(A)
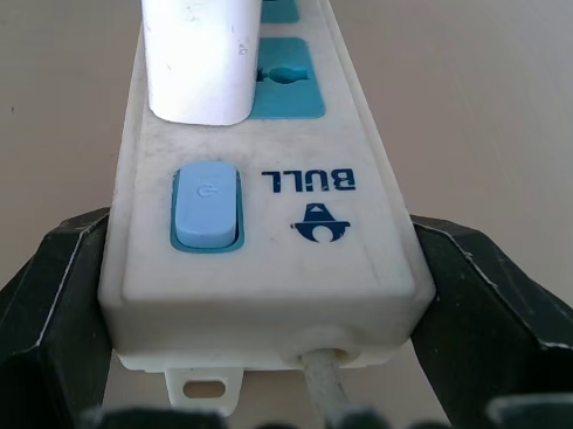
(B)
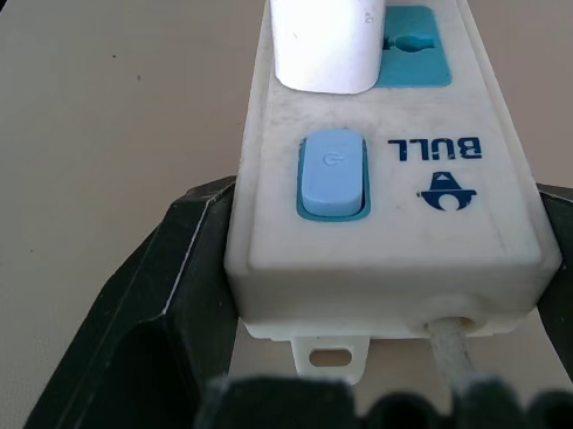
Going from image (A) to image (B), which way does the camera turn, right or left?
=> Left.
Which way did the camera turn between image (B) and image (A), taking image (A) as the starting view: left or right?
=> Left.
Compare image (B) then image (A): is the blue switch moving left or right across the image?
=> Left.
